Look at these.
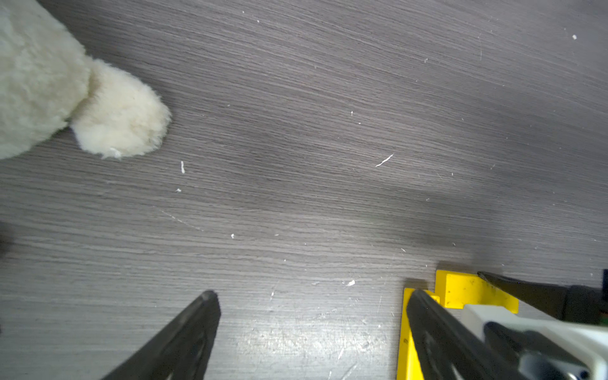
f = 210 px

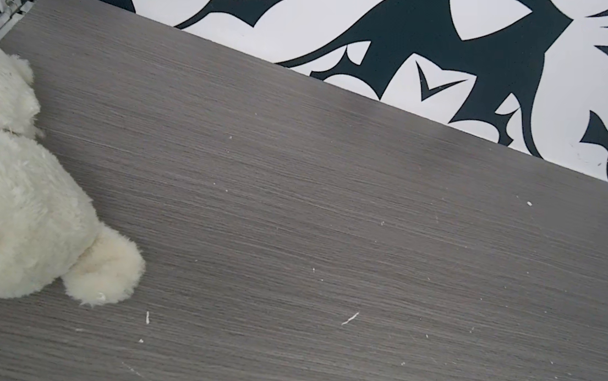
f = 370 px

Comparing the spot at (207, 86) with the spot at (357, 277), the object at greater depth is the spot at (207, 86).
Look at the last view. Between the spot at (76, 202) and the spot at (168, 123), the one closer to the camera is the spot at (76, 202).
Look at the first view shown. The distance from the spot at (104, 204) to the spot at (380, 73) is 27.3cm.
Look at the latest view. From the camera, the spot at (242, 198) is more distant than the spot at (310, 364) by 8.0cm.
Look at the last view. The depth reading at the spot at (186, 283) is 32.3cm.
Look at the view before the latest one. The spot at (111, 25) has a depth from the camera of 17.5cm.
